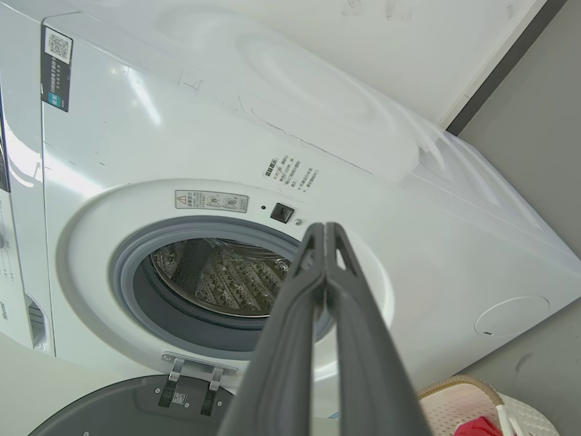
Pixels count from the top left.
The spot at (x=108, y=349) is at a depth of 21.9 inches.
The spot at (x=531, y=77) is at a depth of 25.9 inches.
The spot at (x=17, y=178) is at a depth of 13.3 inches.
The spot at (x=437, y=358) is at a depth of 20.1 inches.
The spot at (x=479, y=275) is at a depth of 14.7 inches.
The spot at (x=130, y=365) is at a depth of 23.2 inches.
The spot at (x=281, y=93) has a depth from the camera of 13.9 inches.
